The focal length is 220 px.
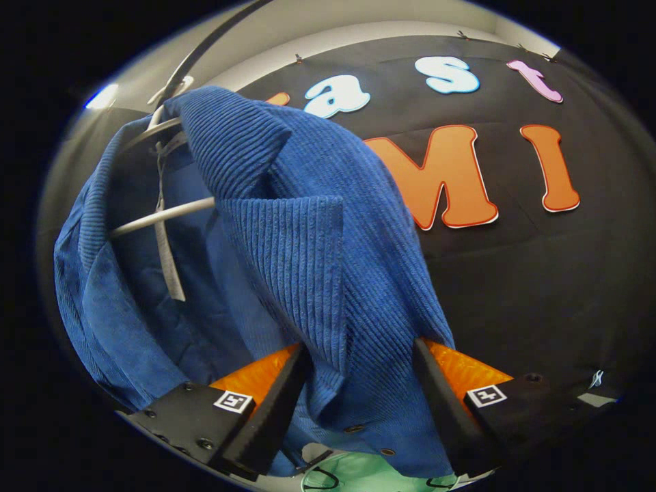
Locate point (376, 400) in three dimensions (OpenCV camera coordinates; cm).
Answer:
(3.1, 13.1, 12.2)

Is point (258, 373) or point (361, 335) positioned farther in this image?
point (361, 335)

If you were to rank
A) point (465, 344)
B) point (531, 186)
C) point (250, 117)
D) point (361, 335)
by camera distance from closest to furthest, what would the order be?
point (250, 117) → point (361, 335) → point (531, 186) → point (465, 344)

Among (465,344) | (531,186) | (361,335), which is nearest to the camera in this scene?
(361,335)

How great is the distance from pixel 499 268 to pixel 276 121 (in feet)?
2.019

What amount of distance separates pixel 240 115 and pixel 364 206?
0.094 metres

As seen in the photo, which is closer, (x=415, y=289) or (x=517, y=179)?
(x=415, y=289)

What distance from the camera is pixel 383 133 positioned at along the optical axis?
56.6 centimetres

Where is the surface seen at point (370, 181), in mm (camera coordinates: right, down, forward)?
(25, -44, 124)

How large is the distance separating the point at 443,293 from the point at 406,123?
580 millimetres

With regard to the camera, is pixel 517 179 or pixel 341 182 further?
pixel 517 179

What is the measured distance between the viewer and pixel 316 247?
3.78 inches

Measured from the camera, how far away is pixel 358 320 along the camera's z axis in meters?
0.116

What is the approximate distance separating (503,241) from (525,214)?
116mm

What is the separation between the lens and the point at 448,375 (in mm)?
75

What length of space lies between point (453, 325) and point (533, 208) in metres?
0.449

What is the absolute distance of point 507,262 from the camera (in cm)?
43.8

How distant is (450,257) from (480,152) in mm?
356

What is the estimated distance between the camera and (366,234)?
121mm

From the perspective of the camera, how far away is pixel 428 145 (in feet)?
1.677

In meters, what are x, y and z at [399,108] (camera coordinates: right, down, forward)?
(0.205, -0.495, 0.535)

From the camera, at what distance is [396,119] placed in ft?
1.782

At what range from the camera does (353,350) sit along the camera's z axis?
11.7 centimetres
